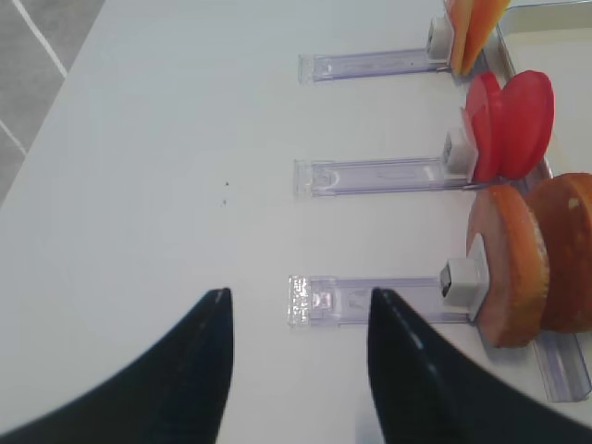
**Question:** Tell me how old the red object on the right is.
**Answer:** I can't tell the red object's age from the photo.

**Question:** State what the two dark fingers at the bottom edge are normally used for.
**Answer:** They are normally used for grasping and holding objects.

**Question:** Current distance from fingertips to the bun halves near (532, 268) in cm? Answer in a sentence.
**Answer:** Right now, the bun halves near (532, 268) is 15.9 cm from the gripper tips.

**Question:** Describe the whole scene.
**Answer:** A white surface holds three clear plastic strips lying side by side, with orange, red and brown rounded pieces at their right ends. White blocks are attached to the pieces, and part of a cream-colored object shows at the upper right. Two dark gripper fingers reach in from the bottom edge.

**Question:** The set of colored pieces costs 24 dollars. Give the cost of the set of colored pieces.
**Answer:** 24 dollars

